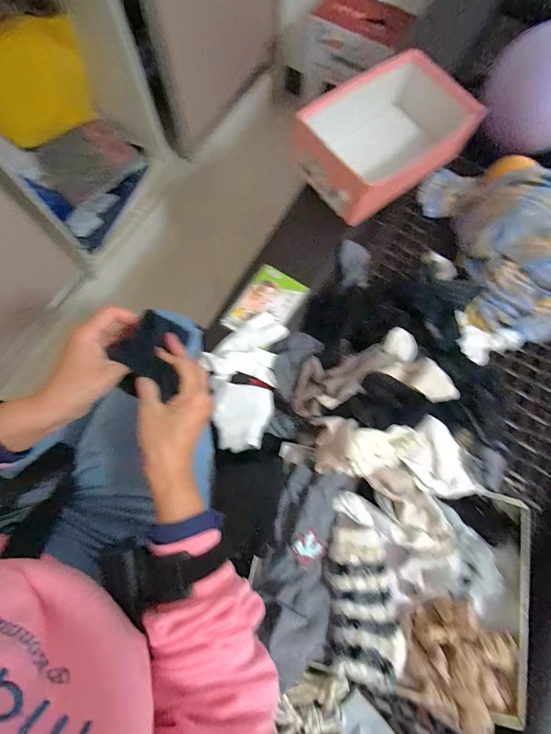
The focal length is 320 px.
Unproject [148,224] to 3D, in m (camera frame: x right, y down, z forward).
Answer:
(-0.456, -0.509, 1.149)

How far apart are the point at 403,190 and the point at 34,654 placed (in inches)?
29.67

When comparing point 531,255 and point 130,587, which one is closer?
point 130,587

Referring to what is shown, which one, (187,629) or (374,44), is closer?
(187,629)

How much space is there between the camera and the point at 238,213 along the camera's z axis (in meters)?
1.150

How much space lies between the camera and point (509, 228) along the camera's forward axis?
21.46 inches

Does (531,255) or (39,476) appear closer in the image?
(39,476)

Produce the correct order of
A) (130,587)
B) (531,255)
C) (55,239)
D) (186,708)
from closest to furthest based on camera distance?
(186,708) < (130,587) < (531,255) < (55,239)

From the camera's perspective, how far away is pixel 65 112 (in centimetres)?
117.0

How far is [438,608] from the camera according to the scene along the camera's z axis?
1.479 ft

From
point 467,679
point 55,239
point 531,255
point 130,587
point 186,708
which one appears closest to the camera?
point 186,708

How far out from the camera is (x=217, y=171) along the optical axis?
1.125 metres

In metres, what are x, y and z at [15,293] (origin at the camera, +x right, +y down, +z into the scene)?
(-0.811, -0.228, 1.001)

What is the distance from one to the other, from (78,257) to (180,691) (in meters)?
1.146

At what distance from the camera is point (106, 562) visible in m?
0.323

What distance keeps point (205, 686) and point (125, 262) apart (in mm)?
1194

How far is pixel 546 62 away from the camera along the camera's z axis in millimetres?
596

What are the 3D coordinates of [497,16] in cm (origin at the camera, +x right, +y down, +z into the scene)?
(54.5, -86.1, 78.8)

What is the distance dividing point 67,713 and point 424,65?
2.896 feet

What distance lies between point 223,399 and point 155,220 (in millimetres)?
955

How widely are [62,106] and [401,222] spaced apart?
51.39 inches

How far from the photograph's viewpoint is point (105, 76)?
1064mm

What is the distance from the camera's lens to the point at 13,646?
19.8 centimetres
